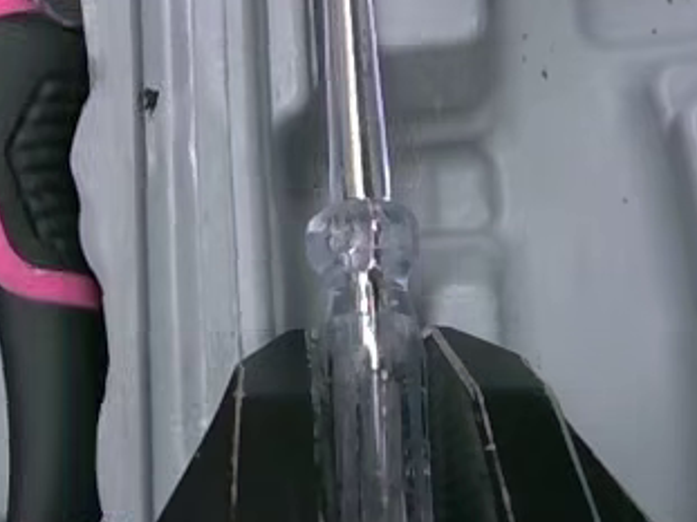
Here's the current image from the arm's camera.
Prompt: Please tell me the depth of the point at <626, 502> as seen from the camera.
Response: 6.7cm.

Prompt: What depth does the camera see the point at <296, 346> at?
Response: 9.2cm.

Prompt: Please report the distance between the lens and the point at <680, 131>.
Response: 11.4cm.

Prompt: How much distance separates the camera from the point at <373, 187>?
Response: 10.6cm.

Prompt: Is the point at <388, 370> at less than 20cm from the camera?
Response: Yes.

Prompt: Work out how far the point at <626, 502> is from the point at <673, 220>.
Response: 6.1cm.

